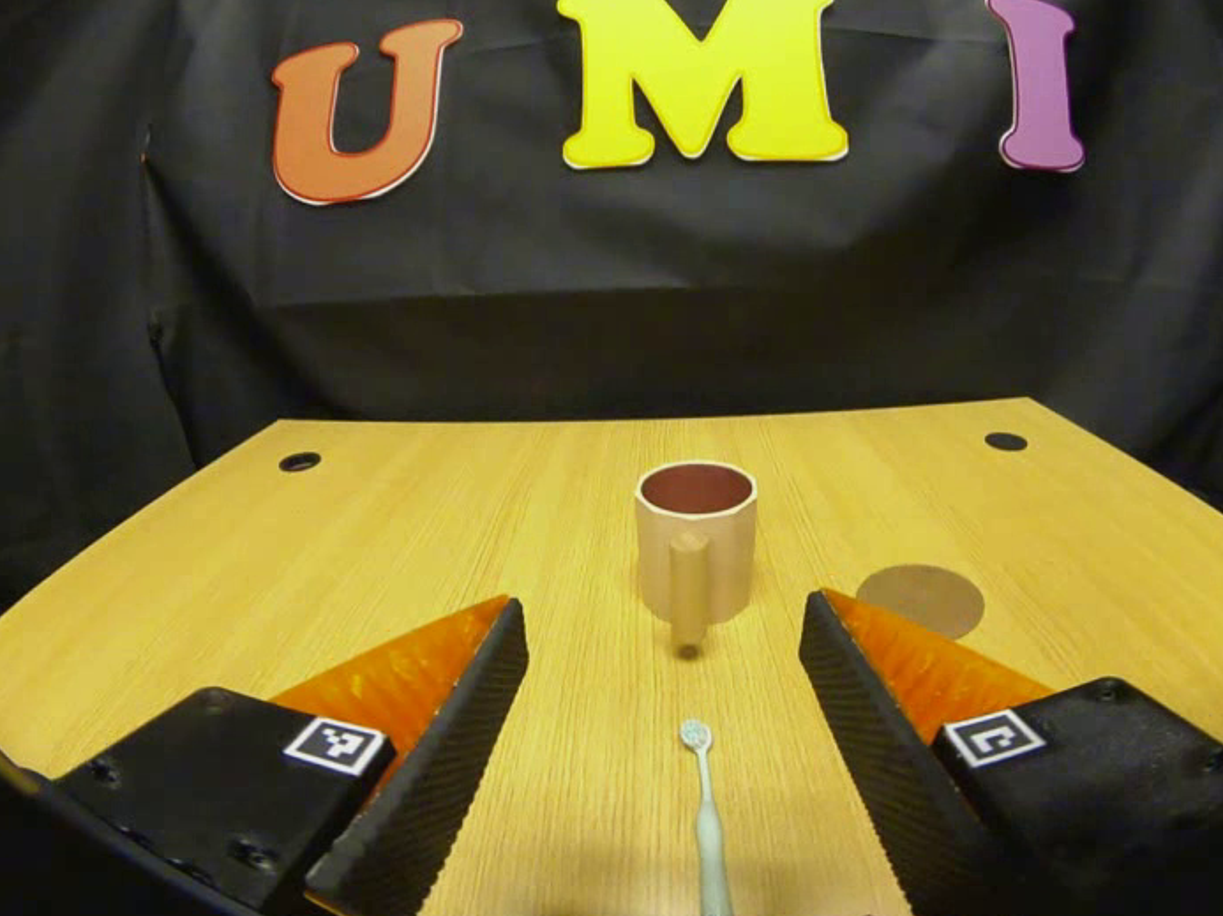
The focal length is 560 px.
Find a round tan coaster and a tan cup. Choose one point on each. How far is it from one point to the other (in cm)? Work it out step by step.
Round tan coaster: pixel (927, 595), depth ≈ 32.2 cm
Tan cup: pixel (692, 493), depth ≈ 34.8 cm
Difference across the image ≈ 17.8 cm
Depth difference = 34.8 − 32.2 = 2.6 cm
Straight-line distance = √(difference across the image² + depth difference²) = √(17.8² + 2.6²) = 18.0 cm
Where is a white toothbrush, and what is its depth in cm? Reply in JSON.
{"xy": [692, 728], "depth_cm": 23.5}
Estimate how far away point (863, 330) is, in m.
0.67
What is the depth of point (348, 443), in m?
0.59
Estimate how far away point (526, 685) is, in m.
0.27
